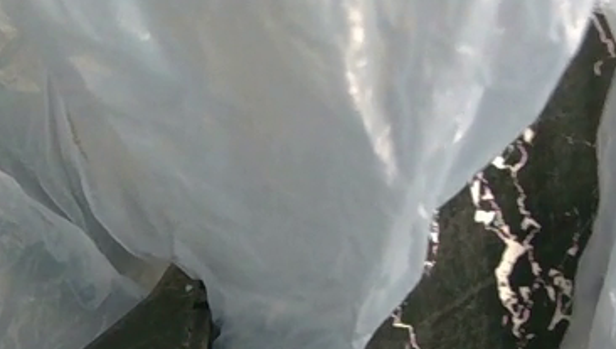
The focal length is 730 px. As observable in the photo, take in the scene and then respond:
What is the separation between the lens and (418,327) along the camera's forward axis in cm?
22.2

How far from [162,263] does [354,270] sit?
0.110ft

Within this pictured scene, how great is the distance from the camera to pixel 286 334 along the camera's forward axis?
9.5cm

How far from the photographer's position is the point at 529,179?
9.27 inches

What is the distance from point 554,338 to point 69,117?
0.669ft

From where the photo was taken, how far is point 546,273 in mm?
252

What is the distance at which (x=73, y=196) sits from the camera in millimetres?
119

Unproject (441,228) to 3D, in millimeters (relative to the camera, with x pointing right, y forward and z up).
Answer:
(38, 218, -16)

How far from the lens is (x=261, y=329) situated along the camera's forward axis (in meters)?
0.097

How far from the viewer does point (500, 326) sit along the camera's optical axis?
24.4 centimetres

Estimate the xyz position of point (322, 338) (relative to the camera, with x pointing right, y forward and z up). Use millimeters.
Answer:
(2, 95, -21)

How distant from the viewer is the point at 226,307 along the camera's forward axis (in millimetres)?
106

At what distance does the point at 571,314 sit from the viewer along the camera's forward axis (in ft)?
0.863

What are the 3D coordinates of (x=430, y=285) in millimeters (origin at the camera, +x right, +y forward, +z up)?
(35, 221, -33)
